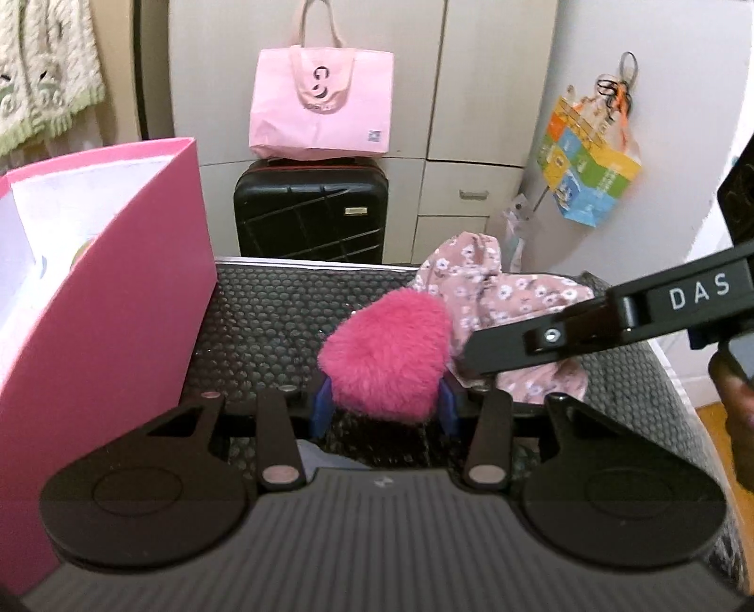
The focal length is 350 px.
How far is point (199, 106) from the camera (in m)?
0.718
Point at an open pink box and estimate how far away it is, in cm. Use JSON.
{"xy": [108, 293], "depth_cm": 9.9}
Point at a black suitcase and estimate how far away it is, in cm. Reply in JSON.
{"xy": [310, 211], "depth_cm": 73.8}
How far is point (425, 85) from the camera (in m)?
0.806
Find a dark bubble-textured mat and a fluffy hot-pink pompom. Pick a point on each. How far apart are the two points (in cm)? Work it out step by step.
Dark bubble-textured mat: at (263, 319), depth ≈ 22.3 cm
Fluffy hot-pink pompom: at (384, 356), depth ≈ 13.4 cm
Difference across the image ≈ 7.9 cm
Depth difference = 22.3 − 13.4 = 8.9 cm
Distance = √(difference across the image² + depth difference²) = √(7.9² + 8.9²) = 11.9 cm
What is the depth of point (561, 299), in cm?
13.2
